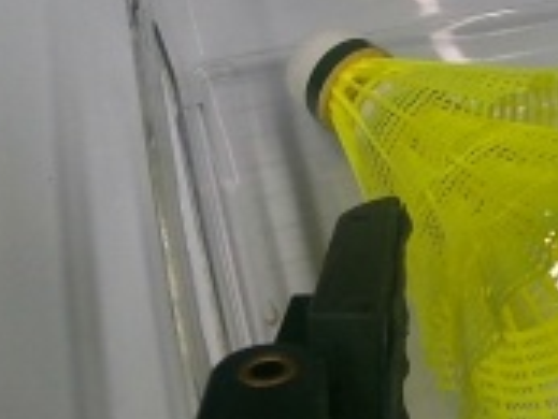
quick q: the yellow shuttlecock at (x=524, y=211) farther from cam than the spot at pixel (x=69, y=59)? no
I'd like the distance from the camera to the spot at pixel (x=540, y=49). 220 mm
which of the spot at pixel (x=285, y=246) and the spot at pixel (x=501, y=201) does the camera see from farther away the spot at pixel (x=285, y=246)
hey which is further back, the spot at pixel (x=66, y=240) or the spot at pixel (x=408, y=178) the spot at pixel (x=66, y=240)
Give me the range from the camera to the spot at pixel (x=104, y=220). 205 mm
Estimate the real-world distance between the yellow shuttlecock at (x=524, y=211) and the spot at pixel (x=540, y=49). 118 mm
